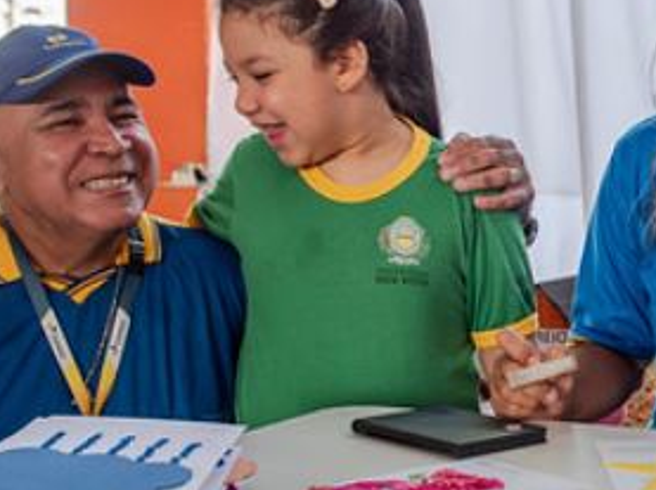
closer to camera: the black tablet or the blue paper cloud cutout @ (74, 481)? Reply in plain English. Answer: Depth-wise, of the black tablet and the blue paper cloud cutout @ (74, 481), the nearer is the blue paper cloud cutout.
